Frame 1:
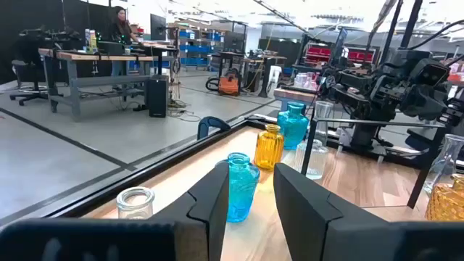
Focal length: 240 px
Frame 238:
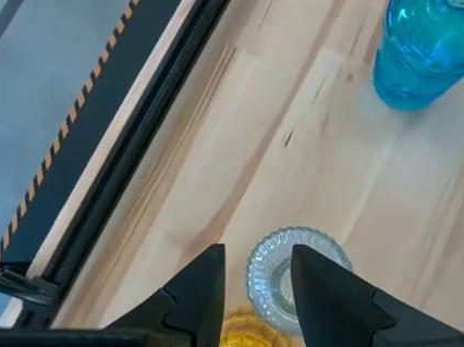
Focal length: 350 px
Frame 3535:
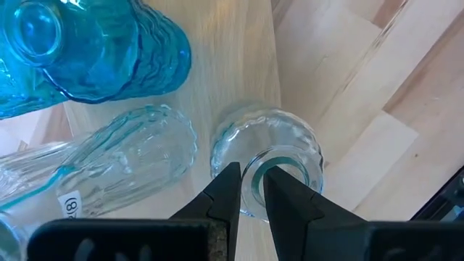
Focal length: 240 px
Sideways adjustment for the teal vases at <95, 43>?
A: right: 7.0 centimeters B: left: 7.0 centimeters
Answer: B
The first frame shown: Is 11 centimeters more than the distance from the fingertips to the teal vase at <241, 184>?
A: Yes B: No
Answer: B
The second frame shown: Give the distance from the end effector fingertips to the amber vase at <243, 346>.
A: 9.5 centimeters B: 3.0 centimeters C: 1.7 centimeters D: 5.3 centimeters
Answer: A
